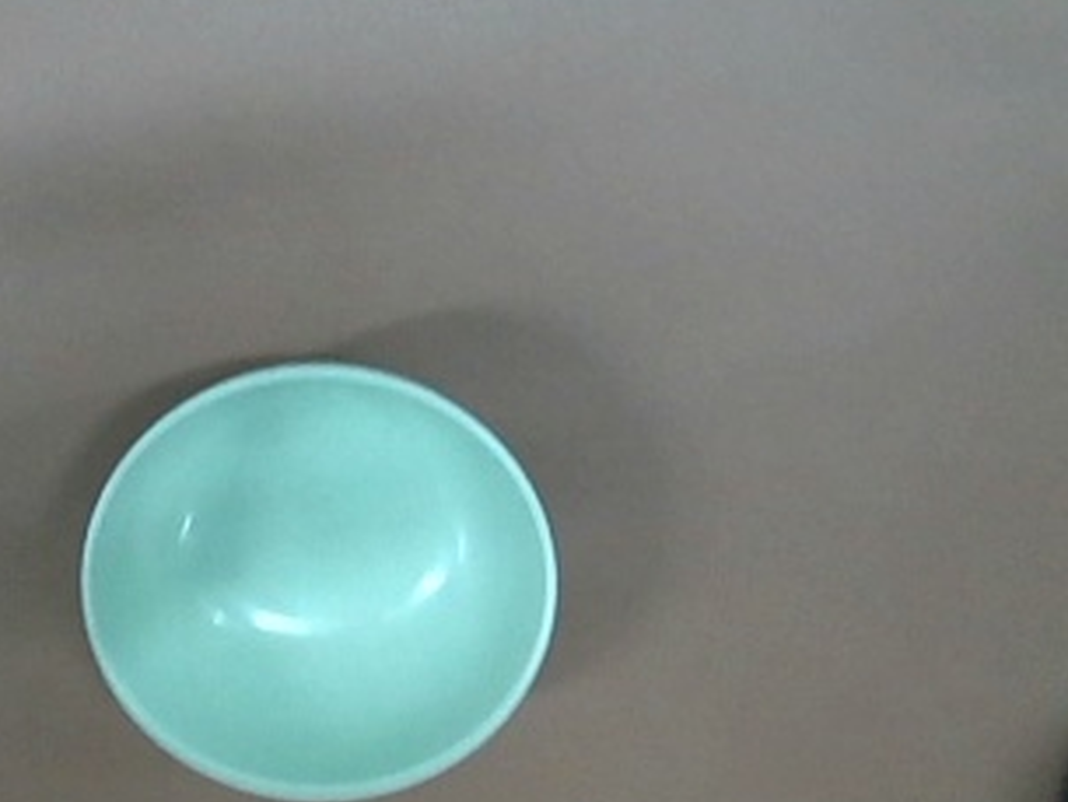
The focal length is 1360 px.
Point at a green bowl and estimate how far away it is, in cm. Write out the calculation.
Position in the image: (316, 572)
Edge pixels: (82, 583), (555, 583)
Size in pixels = 555 − 82 = 473 px
Physical size ≈ 13.9 cm
Distance from the camera = focal length × physical size / size in pixels = 1360 × 13.9 / 473 = 40.0 cm
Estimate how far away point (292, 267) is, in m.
0.409
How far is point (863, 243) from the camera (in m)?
0.407
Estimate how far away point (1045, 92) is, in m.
0.393
